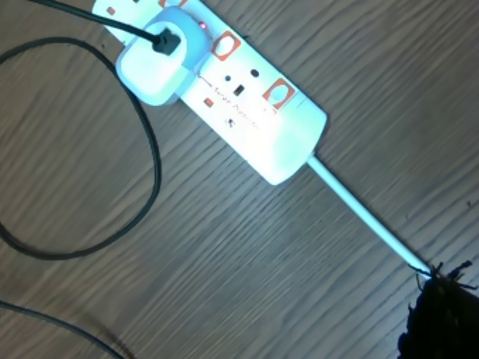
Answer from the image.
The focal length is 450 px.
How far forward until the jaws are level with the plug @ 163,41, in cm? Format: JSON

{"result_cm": 23}

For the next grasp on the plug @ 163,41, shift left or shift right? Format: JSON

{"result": "left"}

